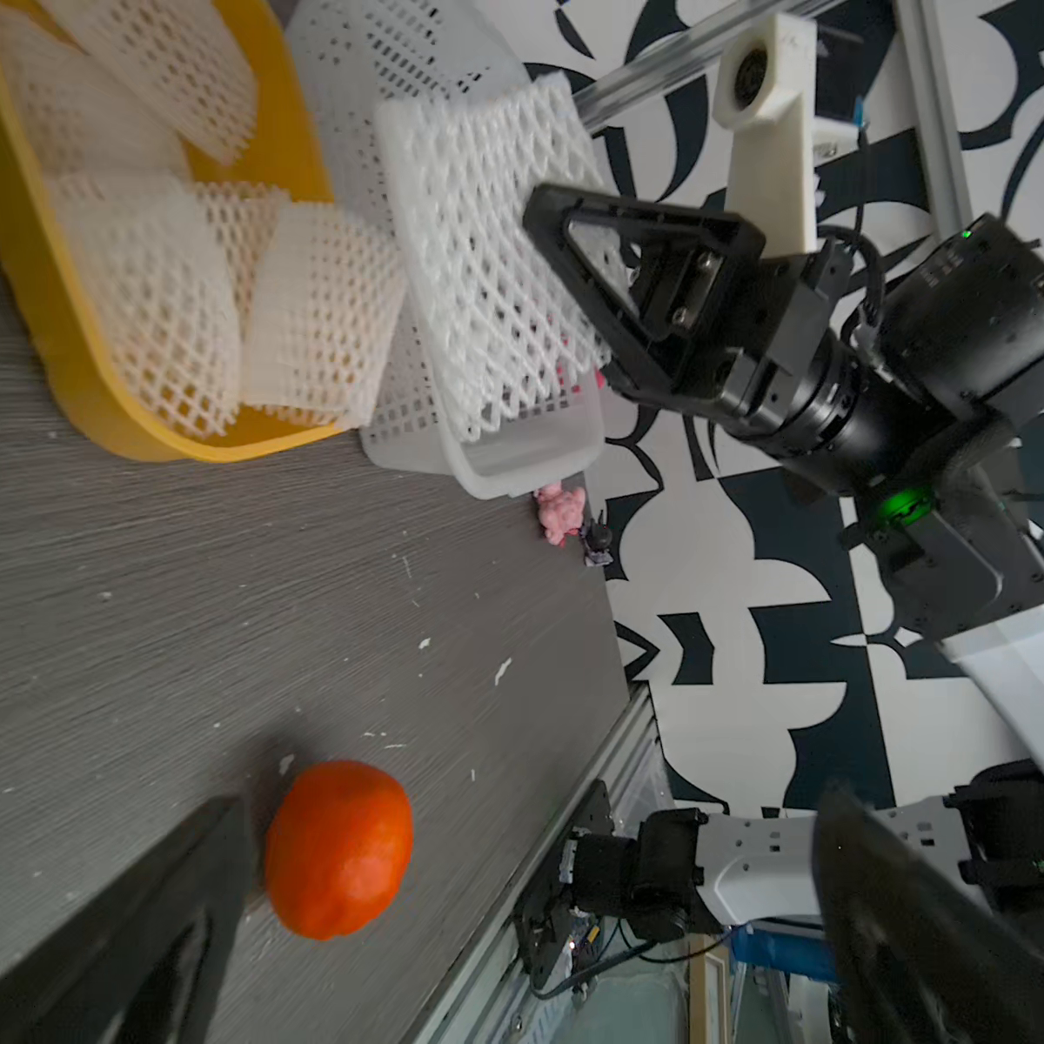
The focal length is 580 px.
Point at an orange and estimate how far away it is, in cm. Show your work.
Pixel: (341, 832)
Edge pixels: (270, 825), (402, 876)
Size in pixels = sqrt((402 - 270)^2 + (876 - 825)^2) = 142 px
Actual size: about 7.0 cm
Distance from the camera = focal length * actual size / size in pixels = 580 * 7.0 / 142 = 28.6 cm
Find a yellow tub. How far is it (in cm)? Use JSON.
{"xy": [284, 154], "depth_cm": 32.8}
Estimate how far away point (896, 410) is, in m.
0.254
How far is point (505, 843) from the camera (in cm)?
50.3
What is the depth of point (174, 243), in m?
0.224
